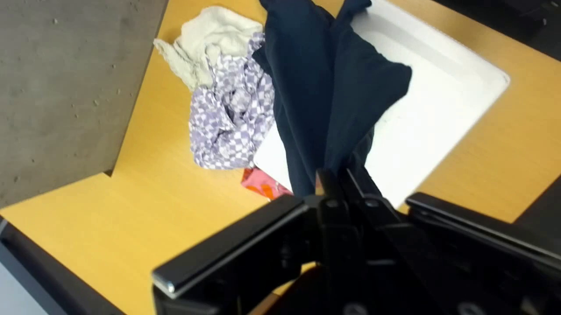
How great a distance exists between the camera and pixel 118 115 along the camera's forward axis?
0.852 metres

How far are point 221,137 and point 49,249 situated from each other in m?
0.921

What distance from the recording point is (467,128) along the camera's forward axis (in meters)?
0.490

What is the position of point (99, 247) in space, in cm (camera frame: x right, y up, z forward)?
(-60.2, -30.0, 107.1)

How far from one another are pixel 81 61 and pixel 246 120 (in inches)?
14.11

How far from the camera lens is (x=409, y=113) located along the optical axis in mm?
518

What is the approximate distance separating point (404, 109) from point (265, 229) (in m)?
0.471

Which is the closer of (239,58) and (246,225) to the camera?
(246,225)

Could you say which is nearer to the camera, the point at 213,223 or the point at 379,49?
the point at 379,49

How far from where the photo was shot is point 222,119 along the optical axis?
2.210ft

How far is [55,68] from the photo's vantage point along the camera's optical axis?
0.617 m

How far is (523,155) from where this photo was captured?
2.020 feet

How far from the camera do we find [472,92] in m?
0.479

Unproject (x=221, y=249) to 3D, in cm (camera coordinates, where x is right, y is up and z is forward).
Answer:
(-1.8, -2.8, 9.7)

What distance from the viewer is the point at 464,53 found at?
1.559 ft

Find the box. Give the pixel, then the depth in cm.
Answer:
(438, 104), 50.0 cm

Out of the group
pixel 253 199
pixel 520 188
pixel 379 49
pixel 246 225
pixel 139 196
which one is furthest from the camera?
pixel 139 196

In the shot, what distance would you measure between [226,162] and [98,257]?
2.289 ft

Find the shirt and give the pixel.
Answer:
(310, 88)
